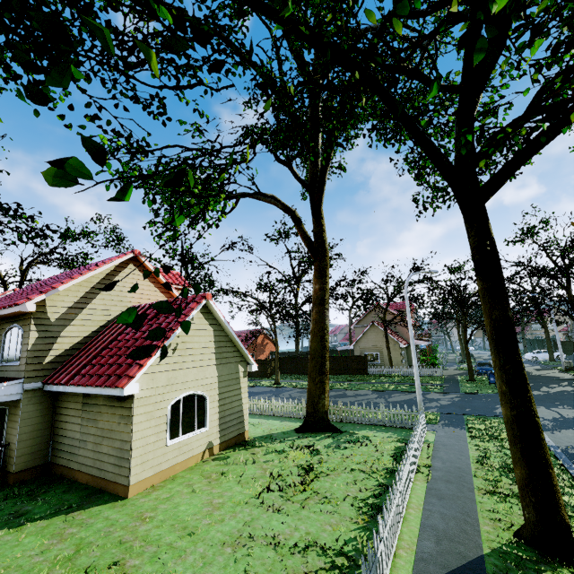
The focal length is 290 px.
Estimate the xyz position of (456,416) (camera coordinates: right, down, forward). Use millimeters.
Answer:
(9623, 7338, 16250)

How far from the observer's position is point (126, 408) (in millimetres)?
9320

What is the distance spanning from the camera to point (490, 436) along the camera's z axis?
12.9m

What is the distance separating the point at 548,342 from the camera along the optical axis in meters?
39.6

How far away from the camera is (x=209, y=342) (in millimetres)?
12469

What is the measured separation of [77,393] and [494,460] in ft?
51.1

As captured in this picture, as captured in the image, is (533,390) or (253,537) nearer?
(253,537)

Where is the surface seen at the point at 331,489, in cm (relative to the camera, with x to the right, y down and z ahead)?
(134, 611, 866)

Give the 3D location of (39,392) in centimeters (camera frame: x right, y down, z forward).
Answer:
(-959, 408, 1110)

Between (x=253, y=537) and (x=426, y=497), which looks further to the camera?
(x=426, y=497)

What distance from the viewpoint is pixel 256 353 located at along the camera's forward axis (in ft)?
164

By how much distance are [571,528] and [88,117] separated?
12.4 metres

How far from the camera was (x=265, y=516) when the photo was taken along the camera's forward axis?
7461 mm

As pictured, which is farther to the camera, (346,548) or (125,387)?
(125,387)

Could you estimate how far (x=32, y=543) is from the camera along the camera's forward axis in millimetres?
6906

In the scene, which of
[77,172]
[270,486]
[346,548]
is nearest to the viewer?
[77,172]

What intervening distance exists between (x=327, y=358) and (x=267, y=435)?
479cm

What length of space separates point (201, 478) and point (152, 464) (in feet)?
5.58

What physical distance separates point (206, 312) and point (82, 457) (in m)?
6.60

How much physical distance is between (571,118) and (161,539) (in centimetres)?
1232

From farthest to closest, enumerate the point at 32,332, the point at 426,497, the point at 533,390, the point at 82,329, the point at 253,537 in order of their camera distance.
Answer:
1. the point at 533,390
2. the point at 82,329
3. the point at 32,332
4. the point at 426,497
5. the point at 253,537

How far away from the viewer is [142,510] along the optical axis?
7984 mm

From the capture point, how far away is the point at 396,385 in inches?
1075
